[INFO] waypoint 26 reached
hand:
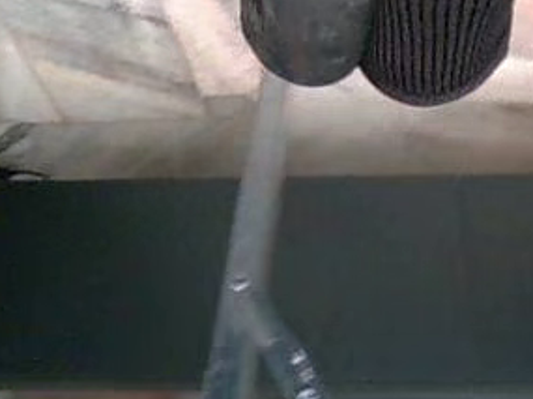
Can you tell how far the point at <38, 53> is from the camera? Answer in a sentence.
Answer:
The point at <38, 53> is at a depth of 127.0cm.
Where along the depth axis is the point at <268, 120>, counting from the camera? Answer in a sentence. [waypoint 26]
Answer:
The camera is separated from the point at <268, 120> by 51.8cm.
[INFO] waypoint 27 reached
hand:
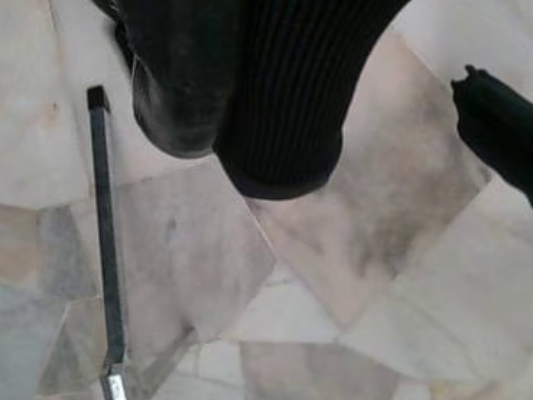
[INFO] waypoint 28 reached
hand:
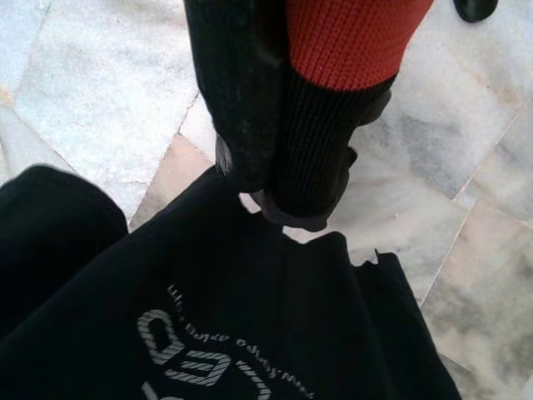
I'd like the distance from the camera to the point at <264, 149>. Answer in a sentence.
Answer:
The point at <264, 149> is at a depth of 6.7cm.
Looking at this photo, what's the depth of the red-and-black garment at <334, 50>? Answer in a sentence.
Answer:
The image puts the red-and-black garment at <334, 50> at a depth of 5.6cm.
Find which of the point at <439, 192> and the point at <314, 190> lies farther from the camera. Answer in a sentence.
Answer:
Comparing how far the point at <439, 192> and the point at <314, 190> are from the camera, the farther is the point at <439, 192>.
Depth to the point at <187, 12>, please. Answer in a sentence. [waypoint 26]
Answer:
As far as I can tell, the point at <187, 12> is 116.0cm from the camera.
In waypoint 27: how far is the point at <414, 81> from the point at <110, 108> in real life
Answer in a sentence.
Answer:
From the point at <110, 108> to the point at <414, 81> it is 39.2cm.
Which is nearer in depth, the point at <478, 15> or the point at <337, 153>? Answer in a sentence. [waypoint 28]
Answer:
For the point at <478, 15> versus the point at <337, 153>, closer to the camera is the point at <337, 153>.
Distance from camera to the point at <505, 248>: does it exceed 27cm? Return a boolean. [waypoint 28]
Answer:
true
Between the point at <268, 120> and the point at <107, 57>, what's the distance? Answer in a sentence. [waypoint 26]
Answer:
The distance separating the point at <268, 120> and the point at <107, 57> is roughly 81.1cm.
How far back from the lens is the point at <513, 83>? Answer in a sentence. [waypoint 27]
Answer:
The range from the camera to the point at <513, 83> is 75.4cm.
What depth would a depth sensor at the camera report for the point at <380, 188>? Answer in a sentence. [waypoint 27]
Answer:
As far as I can tell, the point at <380, 188> is 81.8cm from the camera.
